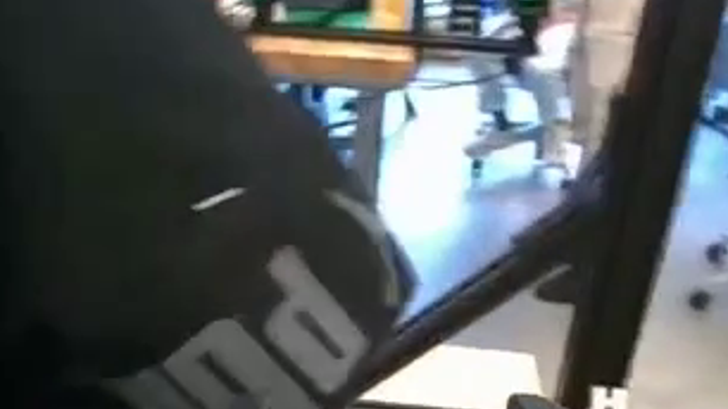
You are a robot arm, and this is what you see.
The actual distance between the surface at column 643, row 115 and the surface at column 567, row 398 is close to 190mm.
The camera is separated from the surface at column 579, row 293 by 494mm.
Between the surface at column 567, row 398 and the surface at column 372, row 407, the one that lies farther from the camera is the surface at column 372, row 407.
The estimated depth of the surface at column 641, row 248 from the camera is 472mm.
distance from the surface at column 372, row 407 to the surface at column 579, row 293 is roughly 207mm
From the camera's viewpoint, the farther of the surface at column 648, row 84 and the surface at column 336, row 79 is the surface at column 336, row 79.
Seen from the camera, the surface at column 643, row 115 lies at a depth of 453mm.
